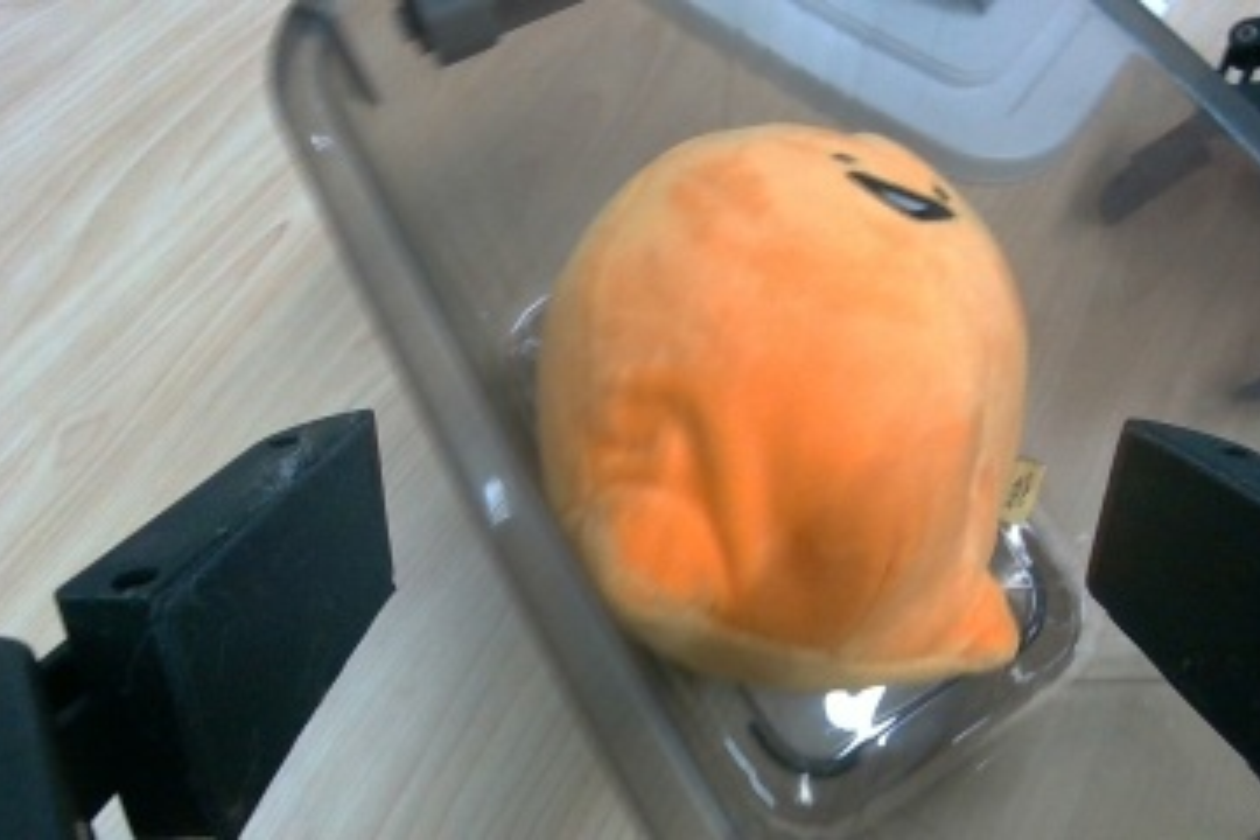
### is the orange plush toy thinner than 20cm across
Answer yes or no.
yes

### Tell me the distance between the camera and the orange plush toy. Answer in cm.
14.7cm

